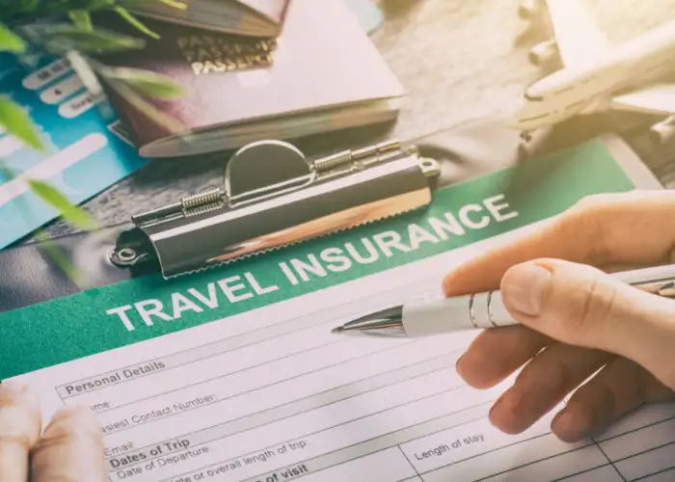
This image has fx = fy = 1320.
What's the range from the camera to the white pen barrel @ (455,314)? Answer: Around 0.412 m
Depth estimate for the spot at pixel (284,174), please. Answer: Around 0.459 m
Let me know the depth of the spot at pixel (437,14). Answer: Around 0.533 m
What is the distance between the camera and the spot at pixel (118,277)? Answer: Around 0.444 m
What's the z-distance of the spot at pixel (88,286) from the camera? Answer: Around 0.441 m
